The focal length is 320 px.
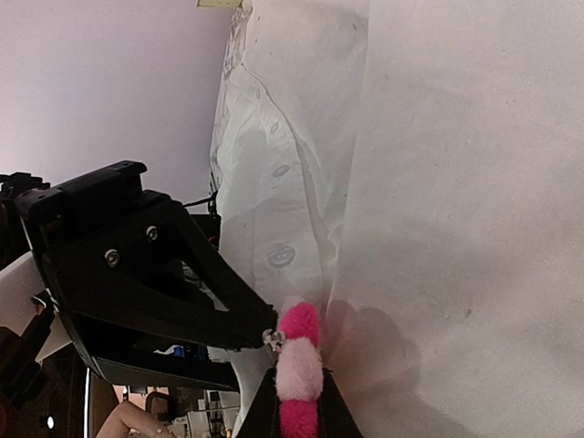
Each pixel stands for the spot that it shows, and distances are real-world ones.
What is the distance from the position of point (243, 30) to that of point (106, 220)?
0.460 meters

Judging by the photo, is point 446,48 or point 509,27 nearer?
point 509,27

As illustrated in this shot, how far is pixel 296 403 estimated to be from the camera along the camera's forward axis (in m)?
0.067

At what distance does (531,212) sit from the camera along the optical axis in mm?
61

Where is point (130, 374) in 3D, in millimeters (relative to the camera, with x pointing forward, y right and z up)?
(111, -68, -65)

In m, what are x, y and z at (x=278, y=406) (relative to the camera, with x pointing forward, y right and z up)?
(0.071, -0.003, -0.047)

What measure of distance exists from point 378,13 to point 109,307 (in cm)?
17.2

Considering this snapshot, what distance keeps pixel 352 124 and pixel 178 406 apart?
76.03 inches

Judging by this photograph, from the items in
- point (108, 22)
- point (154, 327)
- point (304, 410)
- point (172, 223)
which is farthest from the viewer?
point (108, 22)

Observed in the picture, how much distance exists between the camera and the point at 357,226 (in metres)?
0.131

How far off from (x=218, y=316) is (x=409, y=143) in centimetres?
8.8

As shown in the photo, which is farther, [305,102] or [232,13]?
[232,13]

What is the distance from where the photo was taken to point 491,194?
0.073 metres

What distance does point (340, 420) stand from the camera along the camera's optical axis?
0.206 ft

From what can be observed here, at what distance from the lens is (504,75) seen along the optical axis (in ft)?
0.235

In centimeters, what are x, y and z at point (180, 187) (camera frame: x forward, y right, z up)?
(79.4, -29.2, 8.1)

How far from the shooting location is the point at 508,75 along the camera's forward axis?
0.231ft

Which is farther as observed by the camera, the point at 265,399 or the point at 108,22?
the point at 108,22

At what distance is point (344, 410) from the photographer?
0.219 feet

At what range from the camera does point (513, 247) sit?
6.6 cm

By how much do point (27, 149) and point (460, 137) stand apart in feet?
2.867

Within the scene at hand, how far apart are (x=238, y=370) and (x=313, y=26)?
22.7cm

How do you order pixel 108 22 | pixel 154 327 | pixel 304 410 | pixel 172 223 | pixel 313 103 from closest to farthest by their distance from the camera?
pixel 304 410 < pixel 154 327 < pixel 172 223 < pixel 313 103 < pixel 108 22
